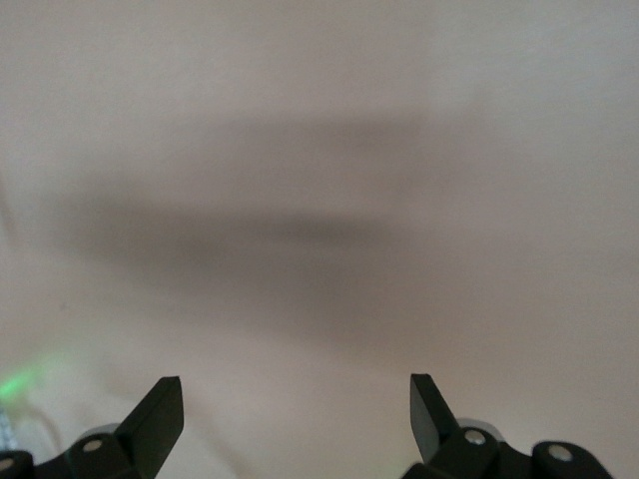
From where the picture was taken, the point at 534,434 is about 0.467 m away.
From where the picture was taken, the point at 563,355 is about 0.422 m away.
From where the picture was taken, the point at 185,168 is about 0.496 m away.
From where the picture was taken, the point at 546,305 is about 0.410 m away.
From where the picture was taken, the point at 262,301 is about 0.530 m away.
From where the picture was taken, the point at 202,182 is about 0.495 m away.
